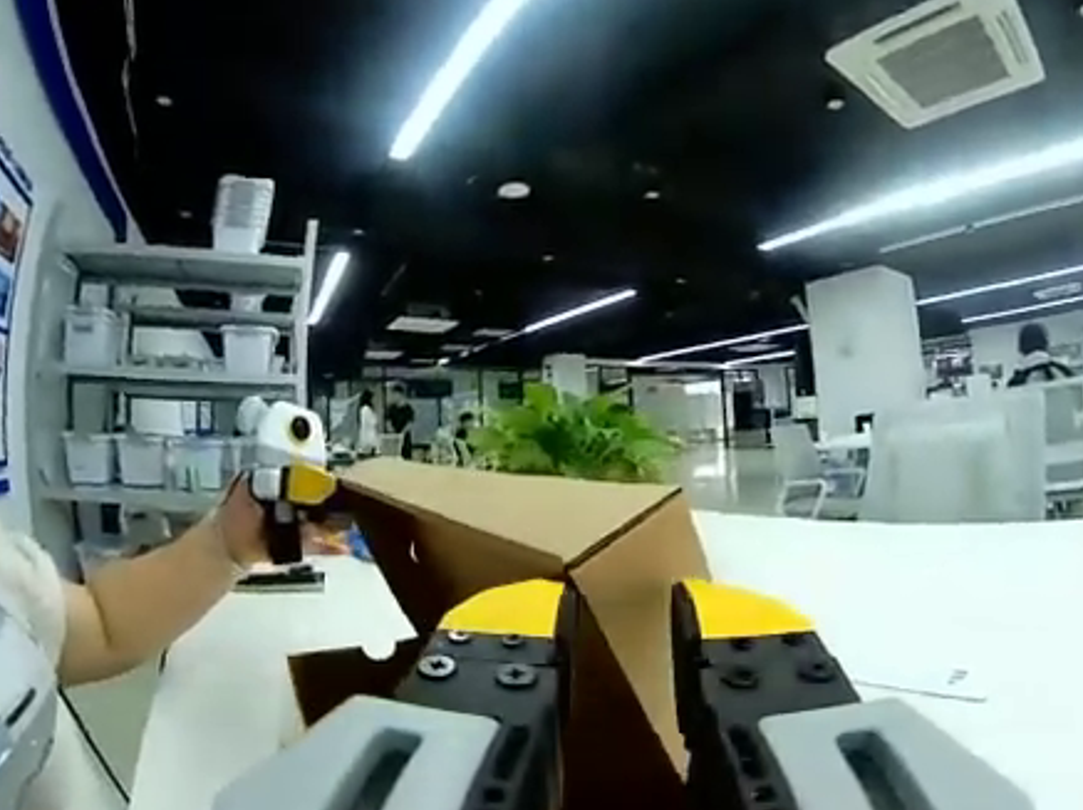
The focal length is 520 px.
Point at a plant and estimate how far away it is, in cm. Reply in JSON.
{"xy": [553, 434], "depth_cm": 83.1}
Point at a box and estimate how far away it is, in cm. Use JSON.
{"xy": [603, 541], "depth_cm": 11.7}
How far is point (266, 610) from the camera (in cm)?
54.5
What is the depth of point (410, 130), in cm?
252.5
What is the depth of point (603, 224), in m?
3.984
